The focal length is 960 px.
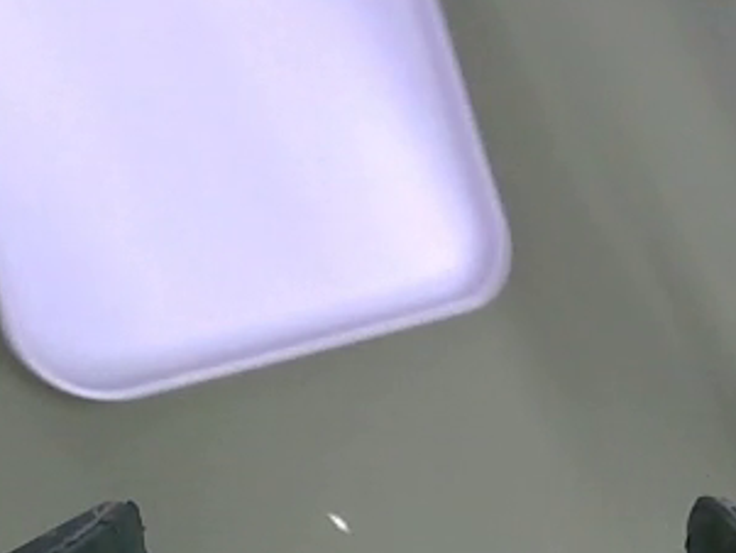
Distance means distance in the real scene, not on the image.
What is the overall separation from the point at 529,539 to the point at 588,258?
14.5 cm

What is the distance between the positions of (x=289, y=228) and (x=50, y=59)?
0.108 m

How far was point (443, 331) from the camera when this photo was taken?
423 mm

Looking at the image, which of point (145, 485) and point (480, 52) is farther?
point (480, 52)

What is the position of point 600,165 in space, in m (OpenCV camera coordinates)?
(0.120, -0.056, 0.499)

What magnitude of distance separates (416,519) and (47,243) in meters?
0.181

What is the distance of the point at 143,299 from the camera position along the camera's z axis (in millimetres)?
358

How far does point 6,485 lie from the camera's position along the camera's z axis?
31.9 cm

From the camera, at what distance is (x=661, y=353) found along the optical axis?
1.600 feet

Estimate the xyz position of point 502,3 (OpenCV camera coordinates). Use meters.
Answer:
(0.067, -0.134, 0.492)

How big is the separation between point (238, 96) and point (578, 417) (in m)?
0.212

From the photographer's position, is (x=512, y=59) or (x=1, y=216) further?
(x=512, y=59)

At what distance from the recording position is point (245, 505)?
358 millimetres

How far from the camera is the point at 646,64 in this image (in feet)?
1.762

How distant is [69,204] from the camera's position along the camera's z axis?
1.162 feet

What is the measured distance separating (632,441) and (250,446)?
0.663ft

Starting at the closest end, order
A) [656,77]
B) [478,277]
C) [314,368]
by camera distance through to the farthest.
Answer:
[314,368]
[478,277]
[656,77]

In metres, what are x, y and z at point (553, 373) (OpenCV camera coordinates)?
(0.088, 0.046, 0.449)

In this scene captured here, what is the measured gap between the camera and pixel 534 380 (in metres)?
0.442

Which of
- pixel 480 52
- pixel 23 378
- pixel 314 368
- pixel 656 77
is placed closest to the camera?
pixel 23 378

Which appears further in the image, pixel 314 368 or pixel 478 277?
pixel 478 277

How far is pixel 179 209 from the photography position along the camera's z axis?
1.229 ft

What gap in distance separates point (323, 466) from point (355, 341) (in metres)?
0.055
